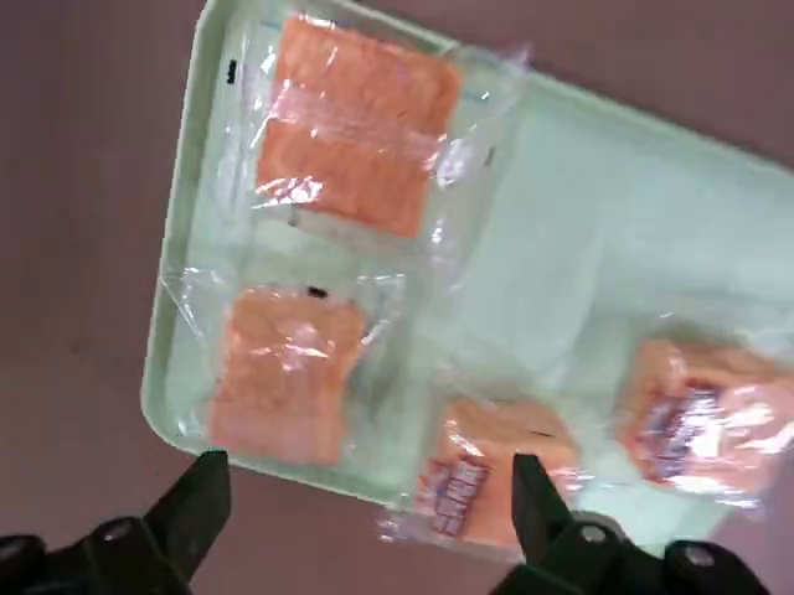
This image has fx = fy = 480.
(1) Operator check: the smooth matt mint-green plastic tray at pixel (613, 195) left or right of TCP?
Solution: I'm going with right.
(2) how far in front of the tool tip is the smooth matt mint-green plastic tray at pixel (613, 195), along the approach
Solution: 10.7 centimetres or so.
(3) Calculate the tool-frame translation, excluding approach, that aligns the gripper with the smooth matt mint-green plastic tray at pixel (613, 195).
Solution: Shift 11.7 centimetres right and 9.5 centimetres up.
